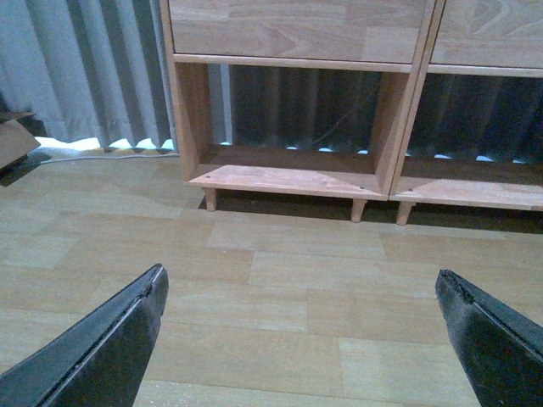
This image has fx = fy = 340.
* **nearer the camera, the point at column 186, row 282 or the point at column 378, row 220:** the point at column 186, row 282
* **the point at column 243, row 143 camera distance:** 1.242 m
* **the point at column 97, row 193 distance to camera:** 1.114 m
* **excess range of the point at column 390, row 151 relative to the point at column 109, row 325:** 0.846 m
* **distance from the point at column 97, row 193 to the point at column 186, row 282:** 0.533 m
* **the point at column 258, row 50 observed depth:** 0.781 m
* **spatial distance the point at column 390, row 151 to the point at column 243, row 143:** 0.540 m
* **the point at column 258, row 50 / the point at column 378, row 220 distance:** 0.600 m
